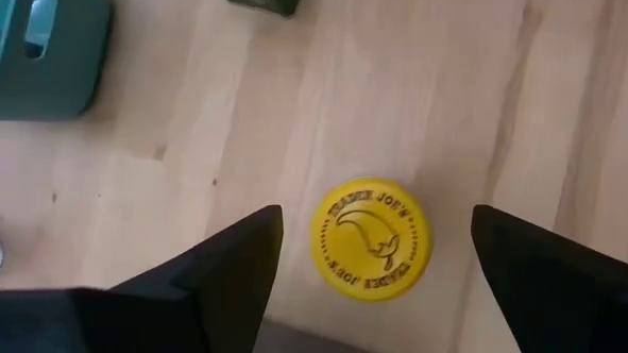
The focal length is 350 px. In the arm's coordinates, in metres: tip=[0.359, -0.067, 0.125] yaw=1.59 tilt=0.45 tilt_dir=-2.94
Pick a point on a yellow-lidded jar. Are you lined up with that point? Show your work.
Yellow-lidded jar: pixel (371, 235)
Going straight down, the gripper lands at: (374, 220)
Gap right in the picture ~ -0.001 m
Gap up in the picture ~ -0.006 m
Picture right, in the arm's axes = (cos(yaw), sin(yaw)) = (cos(1.59), sin(1.59)) = (-0.019, 1.000)
Picture up, in the arm's axes = (-sin(yaw), cos(yaw)) = (-1.000, -0.019)
Move = gap right * picture right + gap up * picture up = -0.001 * (-0.019, 1.000) + (-0.006) * (-1.000, -0.019) = (0.006, -0.001) m
Target = tip + move = (0.359, -0.067) + (0.006, -0.001) = (0.365, -0.068) m
Length of the move = sqrt(0.006**2 + (-0.001)**2) = 0.006 m
Lined up (within 0.02 m)? 0.006 < 0.02, so yes
